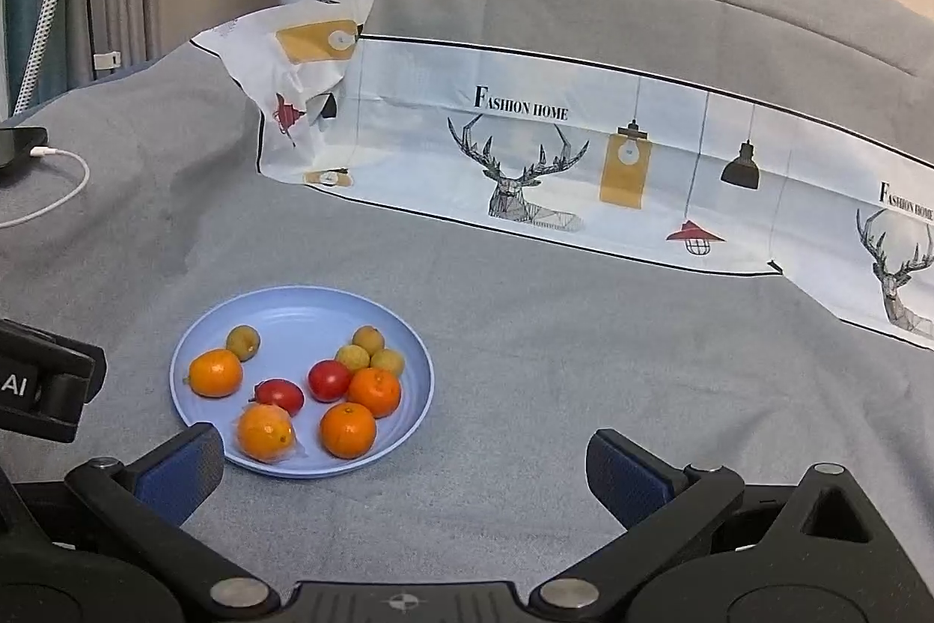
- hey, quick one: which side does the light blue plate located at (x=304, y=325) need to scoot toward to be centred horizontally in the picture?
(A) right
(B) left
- A
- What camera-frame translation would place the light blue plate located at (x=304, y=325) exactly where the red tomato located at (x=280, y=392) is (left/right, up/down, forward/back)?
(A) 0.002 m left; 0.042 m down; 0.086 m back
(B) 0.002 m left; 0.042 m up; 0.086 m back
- A
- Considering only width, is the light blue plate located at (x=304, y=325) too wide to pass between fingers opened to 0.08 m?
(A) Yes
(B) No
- A
